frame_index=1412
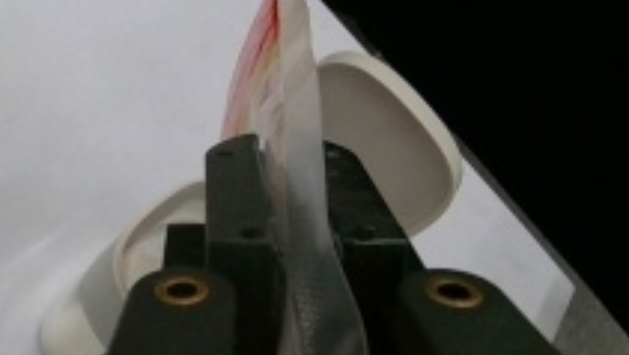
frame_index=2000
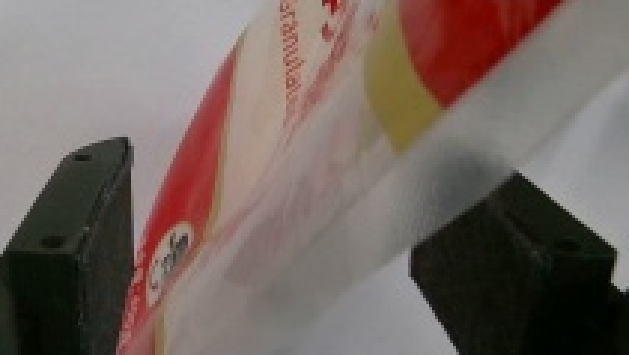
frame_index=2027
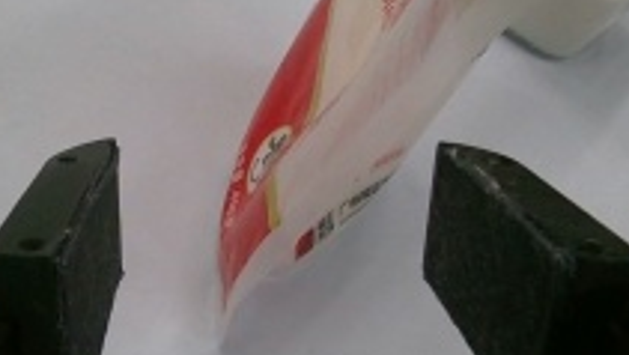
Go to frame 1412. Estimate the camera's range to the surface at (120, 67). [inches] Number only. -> 15
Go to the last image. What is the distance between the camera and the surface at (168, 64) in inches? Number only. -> 9
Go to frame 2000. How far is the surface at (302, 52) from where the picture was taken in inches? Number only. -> 4
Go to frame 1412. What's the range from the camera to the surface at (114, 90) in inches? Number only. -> 15
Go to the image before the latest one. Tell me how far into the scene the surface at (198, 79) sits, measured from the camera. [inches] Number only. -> 9
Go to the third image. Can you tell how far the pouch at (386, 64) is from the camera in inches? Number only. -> 5
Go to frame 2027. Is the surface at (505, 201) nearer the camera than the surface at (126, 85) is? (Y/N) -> Y.
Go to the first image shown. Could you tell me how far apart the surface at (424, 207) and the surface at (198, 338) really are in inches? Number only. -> 7
